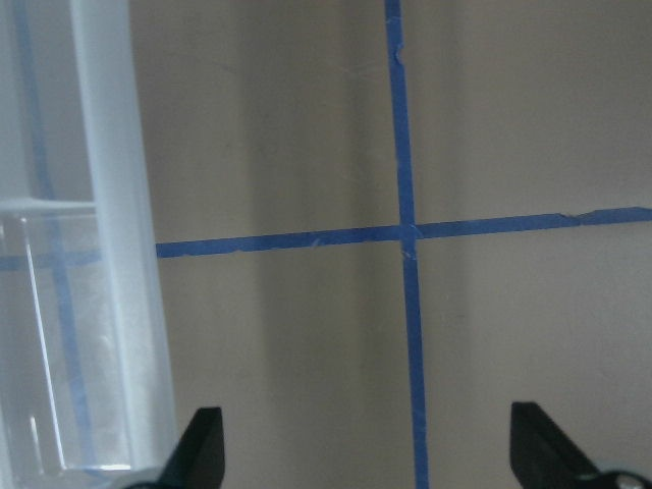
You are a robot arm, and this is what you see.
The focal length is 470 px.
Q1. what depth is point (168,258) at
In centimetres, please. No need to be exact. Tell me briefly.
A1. 32cm, roughly.

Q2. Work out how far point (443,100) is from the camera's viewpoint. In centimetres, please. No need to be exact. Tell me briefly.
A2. Around 31cm.

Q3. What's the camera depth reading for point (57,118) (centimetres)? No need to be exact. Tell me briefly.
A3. Looks like 31cm.

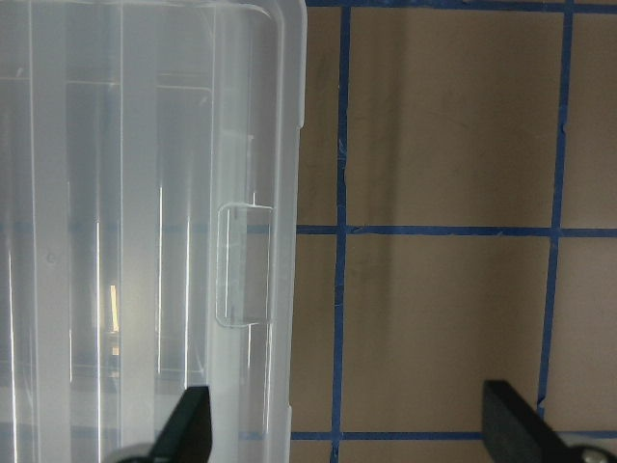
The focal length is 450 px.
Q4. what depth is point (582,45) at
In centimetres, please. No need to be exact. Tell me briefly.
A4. 48cm, roughly.

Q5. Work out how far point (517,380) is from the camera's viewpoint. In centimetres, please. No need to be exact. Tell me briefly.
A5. Around 52cm.

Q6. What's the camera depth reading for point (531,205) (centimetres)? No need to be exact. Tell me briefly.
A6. Looks like 50cm.

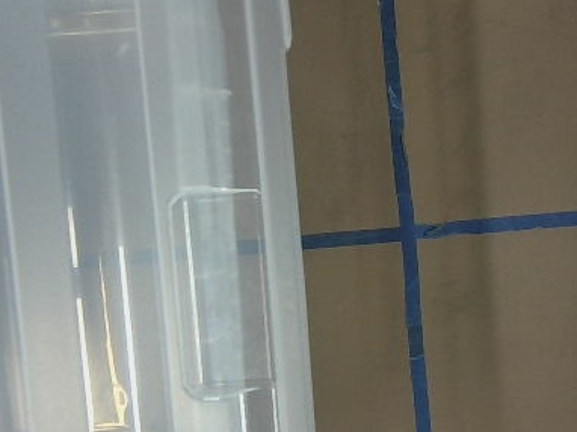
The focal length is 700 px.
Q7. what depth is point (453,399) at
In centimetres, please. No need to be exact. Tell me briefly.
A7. 47cm, roughly.

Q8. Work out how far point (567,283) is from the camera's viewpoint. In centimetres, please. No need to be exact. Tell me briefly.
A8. Around 46cm.

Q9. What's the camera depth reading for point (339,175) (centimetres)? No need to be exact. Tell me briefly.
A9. Looks like 47cm.

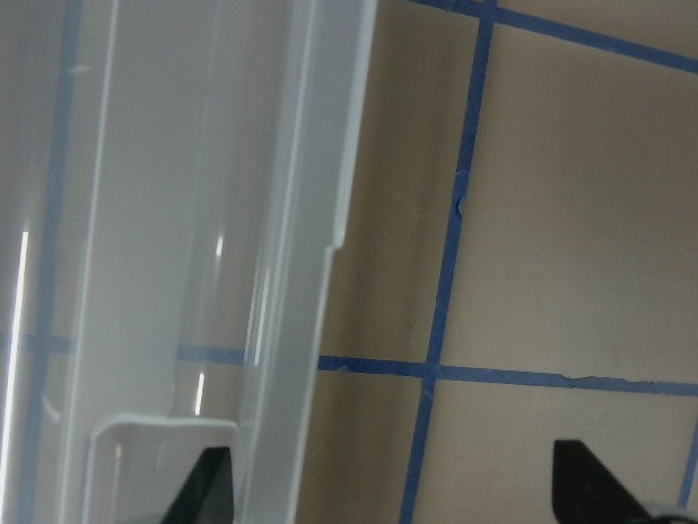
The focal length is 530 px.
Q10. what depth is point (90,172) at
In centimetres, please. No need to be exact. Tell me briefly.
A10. 30cm, roughly.

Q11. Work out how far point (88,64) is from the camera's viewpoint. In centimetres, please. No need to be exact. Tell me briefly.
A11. Around 29cm.

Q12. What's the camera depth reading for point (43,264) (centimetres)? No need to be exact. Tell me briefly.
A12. Looks like 30cm.

